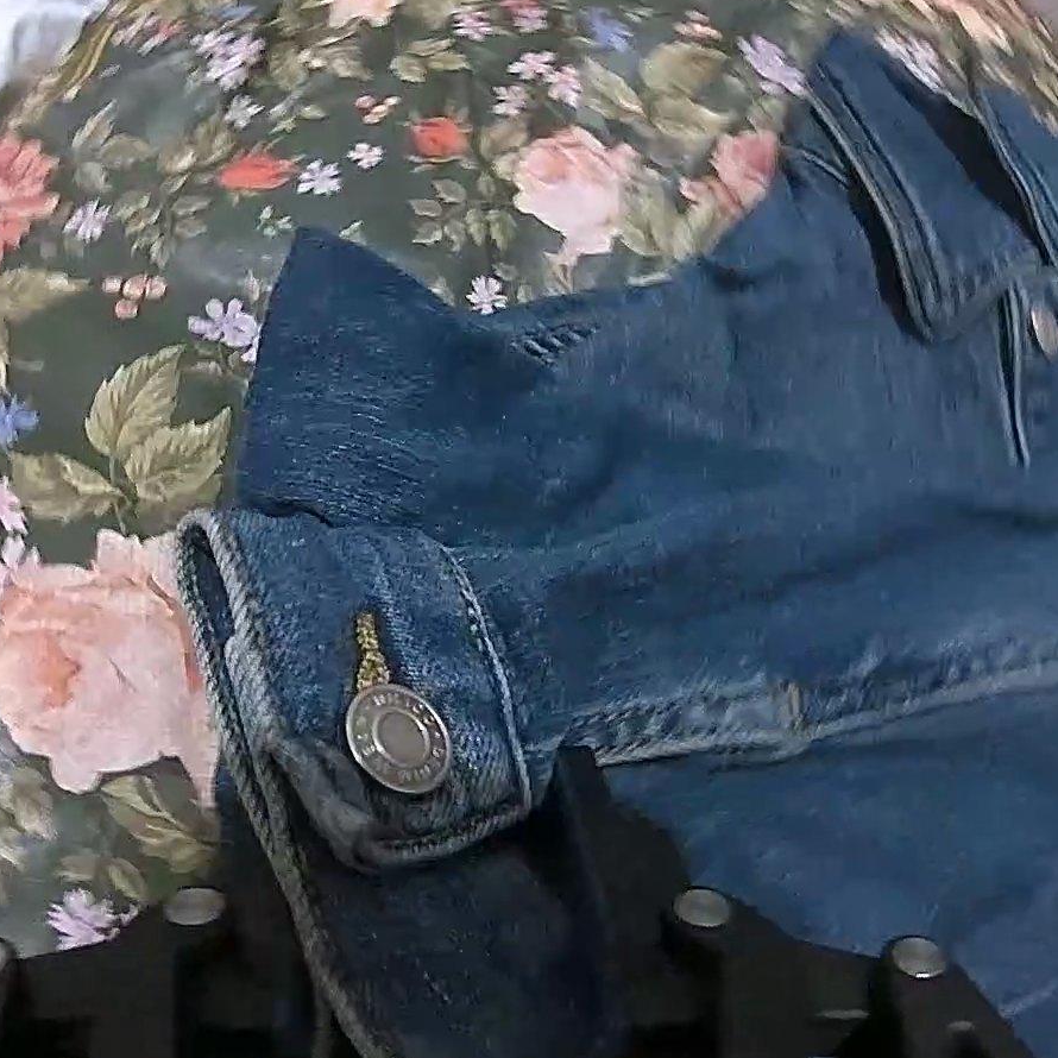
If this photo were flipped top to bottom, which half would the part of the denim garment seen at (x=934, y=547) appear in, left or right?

Right

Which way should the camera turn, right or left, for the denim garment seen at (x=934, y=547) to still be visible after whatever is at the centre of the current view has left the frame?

Right

